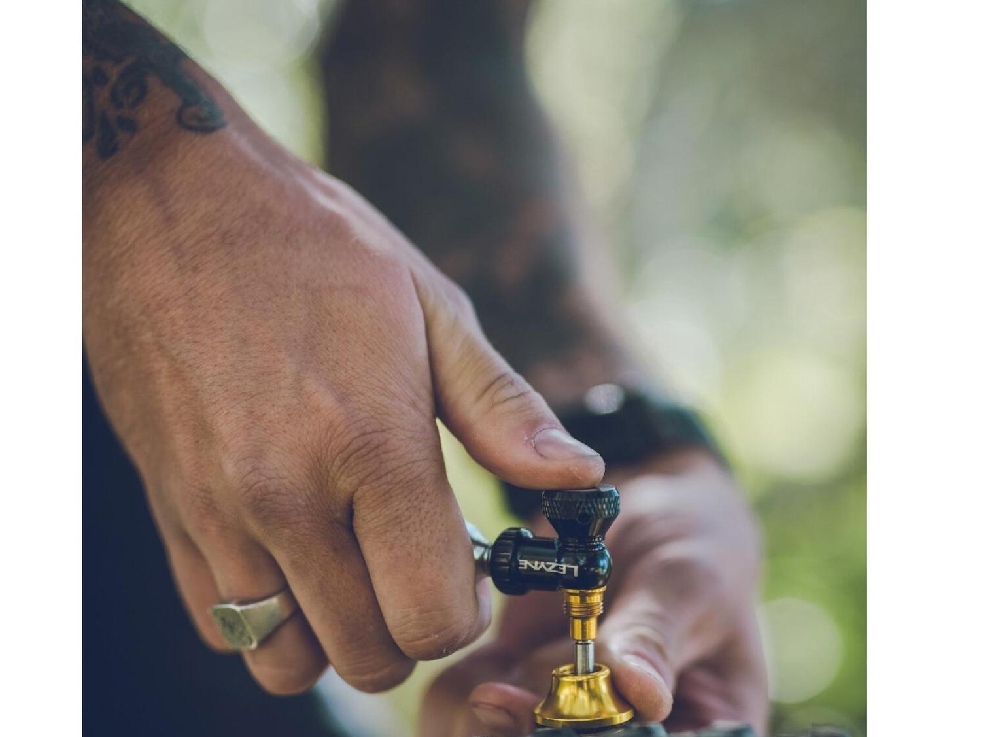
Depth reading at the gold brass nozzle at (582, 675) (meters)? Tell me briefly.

0.381 metres, roughly.

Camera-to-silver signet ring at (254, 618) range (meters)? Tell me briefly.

About 0.411 metres.

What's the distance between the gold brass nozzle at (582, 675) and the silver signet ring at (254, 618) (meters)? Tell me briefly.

approx 0.088 metres

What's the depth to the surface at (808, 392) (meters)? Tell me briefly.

About 0.386 metres from the camera.

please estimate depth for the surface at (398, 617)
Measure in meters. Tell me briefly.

Around 0.394 metres.

